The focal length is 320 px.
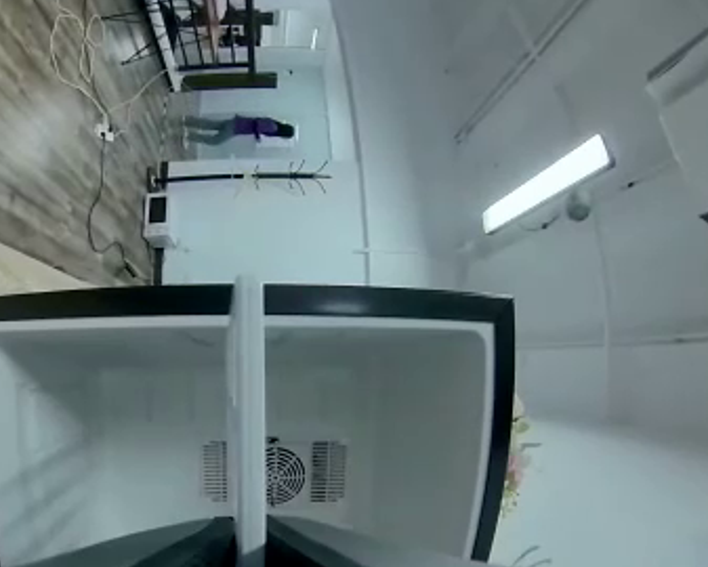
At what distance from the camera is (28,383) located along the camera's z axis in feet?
0.573

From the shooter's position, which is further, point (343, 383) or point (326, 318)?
point (343, 383)

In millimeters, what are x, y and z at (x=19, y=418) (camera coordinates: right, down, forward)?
(-285, 108, 156)

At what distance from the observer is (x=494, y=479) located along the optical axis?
0.738ft

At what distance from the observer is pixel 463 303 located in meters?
0.246

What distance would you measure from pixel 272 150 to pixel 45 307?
367.8cm

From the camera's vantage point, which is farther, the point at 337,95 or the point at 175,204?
the point at 337,95

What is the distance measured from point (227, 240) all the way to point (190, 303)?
3.026m

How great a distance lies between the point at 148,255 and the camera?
2.517m

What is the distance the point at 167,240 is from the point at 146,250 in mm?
225

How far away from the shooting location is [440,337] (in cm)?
26.0

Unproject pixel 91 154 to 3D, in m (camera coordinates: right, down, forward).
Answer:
(-1.521, -0.916, 1.516)

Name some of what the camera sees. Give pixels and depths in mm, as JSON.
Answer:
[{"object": "shelf", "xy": [242, 446], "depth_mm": 82}]

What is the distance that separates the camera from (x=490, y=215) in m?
3.021

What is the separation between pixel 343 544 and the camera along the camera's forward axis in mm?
71

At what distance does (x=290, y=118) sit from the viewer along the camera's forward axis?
11.799ft

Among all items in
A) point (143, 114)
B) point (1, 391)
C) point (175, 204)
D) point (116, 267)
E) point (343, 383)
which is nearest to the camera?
point (1, 391)

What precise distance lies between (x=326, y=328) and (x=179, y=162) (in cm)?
356.3
